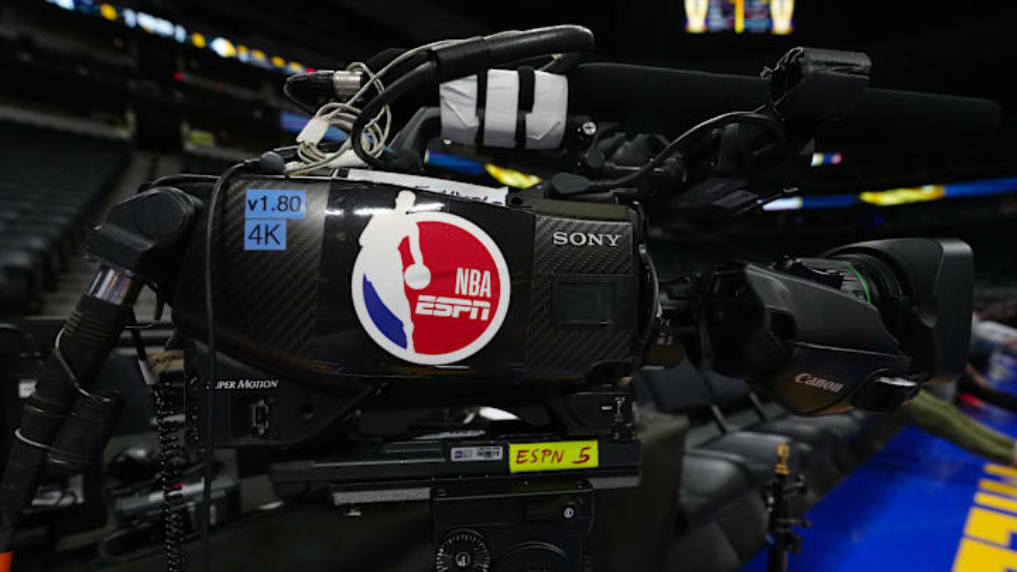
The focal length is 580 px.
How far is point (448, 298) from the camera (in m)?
0.45
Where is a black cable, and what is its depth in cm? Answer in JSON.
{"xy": [688, 137], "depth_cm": 48.8}
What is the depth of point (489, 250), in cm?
45.9
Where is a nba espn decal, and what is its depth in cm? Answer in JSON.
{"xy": [428, 284], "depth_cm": 44.4}
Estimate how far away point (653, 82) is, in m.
0.51
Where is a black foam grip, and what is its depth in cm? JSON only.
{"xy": [82, 348], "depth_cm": 42.2}
